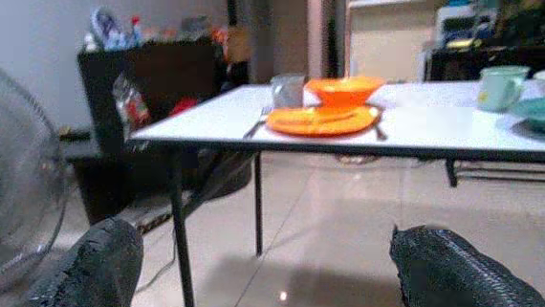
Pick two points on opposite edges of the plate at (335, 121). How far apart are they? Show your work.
Real size ~ 20.6 cm
Opposite edges: (267, 123), (374, 121)
Size in pixels = sqrt((374 - 267)**2 + (123 - 121)**2) = 107 px
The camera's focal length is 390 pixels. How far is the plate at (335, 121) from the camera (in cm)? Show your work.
Distance from the camera = focal length * real size / size in pixels = 390 * 20.6 / 107 = 75.1 cm
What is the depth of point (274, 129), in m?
0.777
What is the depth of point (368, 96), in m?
0.838
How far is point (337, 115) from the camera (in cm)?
78.7
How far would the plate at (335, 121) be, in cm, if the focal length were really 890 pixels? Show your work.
Distance from the camera = focal length * real size / size in pixels = 890 * 20.6 / 107 = 171.3 cm
